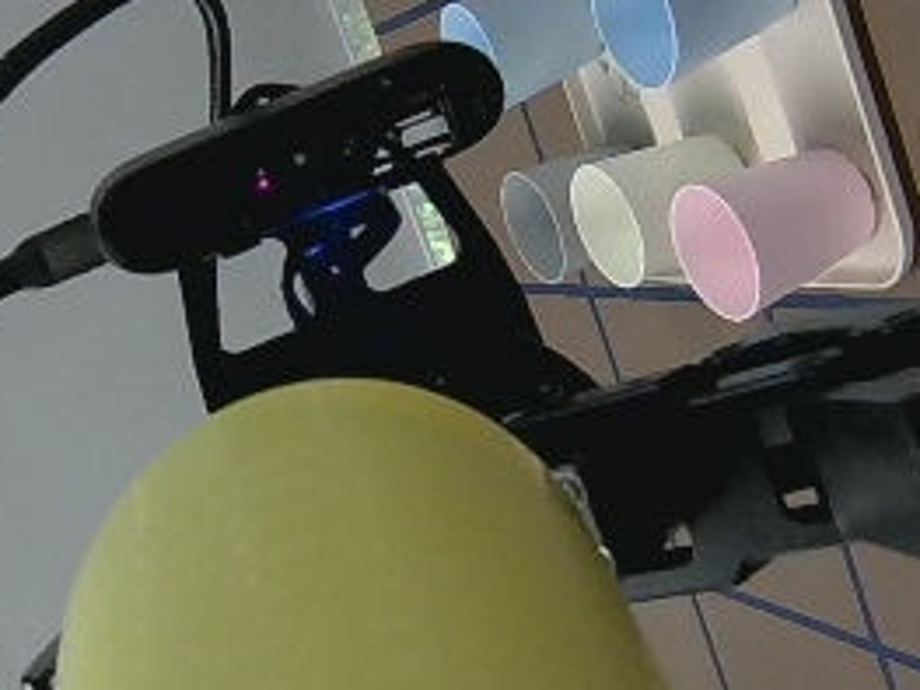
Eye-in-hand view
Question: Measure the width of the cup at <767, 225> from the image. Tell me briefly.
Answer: To grasp the cup at <767, 225>, the gripper must open about 6.4cm.

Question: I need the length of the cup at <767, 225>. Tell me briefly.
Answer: The estimate for the length of the cup at <767, 225> is 9.9cm.

